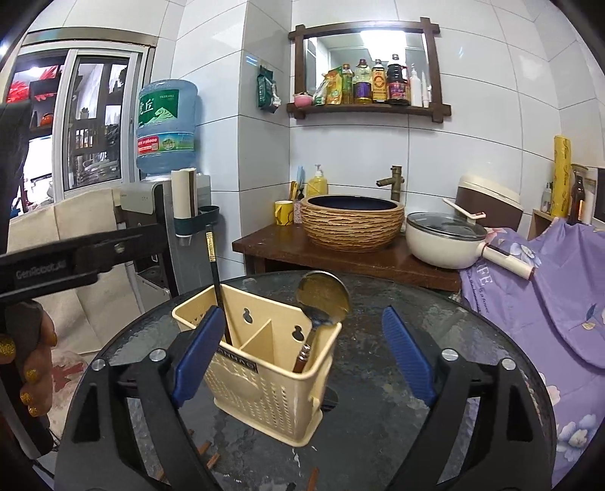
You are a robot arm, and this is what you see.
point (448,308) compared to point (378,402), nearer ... point (378,402)
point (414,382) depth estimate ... 73 millimeters
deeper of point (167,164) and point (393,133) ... point (393,133)
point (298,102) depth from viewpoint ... 946 millimeters
